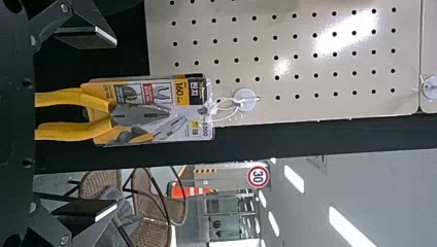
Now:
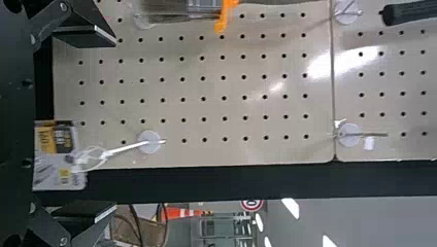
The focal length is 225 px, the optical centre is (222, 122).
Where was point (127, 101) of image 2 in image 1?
[221, 61]
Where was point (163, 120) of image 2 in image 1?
[257, 79]
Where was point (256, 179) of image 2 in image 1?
[338, 134]
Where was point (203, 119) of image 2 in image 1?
[296, 77]
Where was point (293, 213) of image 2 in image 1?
[298, 188]
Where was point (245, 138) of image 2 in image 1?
[335, 93]
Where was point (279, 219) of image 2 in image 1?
[285, 194]
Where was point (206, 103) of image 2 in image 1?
[298, 60]
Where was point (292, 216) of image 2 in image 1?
[296, 190]
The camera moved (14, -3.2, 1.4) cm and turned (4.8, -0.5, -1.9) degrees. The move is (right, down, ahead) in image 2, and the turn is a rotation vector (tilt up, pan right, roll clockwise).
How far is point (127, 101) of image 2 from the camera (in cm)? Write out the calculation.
In image 1: (221, 61)
Lens distortion: small
With the camera's turn undone = (221, 61) rotated by (-4.8, 0.5, 1.9) degrees = (225, 81)
Parallax in x = 225 - 127 = 98 px
Pixels from centre = 225 - 222 = 3 px
Depth = (focal length · move right - pixels from centre · move ahead) / parallax = (225 · 14 - 3 · 1.4) / 98 = (3150 - 4.2) / 98 = 3145.8 / 98 = 32.1 cm
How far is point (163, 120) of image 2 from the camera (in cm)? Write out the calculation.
In image 1: (257, 79)
Lens distortion: small
With the camera's turn undone = (257, 79) rotated by (-4.8, 0.5, 1.9) degrees = (260, 99)
Parallax in x = 260 - 163 = 97 px
Pixels from centre = 260 - 222 = 38 px
Depth = (focal length · move right - pixels from centre · move ahead) / parallax = (225 · 14 - 38 · 1.4) / 97 = (3150 - 53.2) / 97 = 3096.8 / 97 = 31.9 cm
